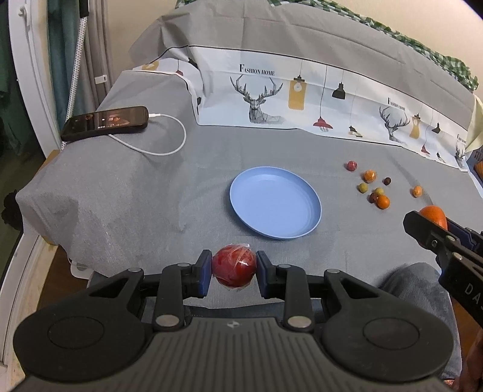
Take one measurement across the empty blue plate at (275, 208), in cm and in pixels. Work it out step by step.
Physical span: about 19.9 cm
Edges: (232, 181), (317, 224)
Span in the image = sqrt((317 - 232)^2 + (224 - 181)^2) = 95 px
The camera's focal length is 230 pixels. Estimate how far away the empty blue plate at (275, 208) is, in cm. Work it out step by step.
Distance = focal length * physical span / span in the image = 230 * 19.9 / 95 = 48.2 cm
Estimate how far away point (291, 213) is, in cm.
45.9
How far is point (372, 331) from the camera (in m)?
0.049
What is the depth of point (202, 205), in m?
0.447
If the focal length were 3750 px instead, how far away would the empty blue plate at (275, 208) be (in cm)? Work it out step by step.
Distance = focal length * physical span / span in the image = 3750 * 19.9 / 95 = 785.5 cm
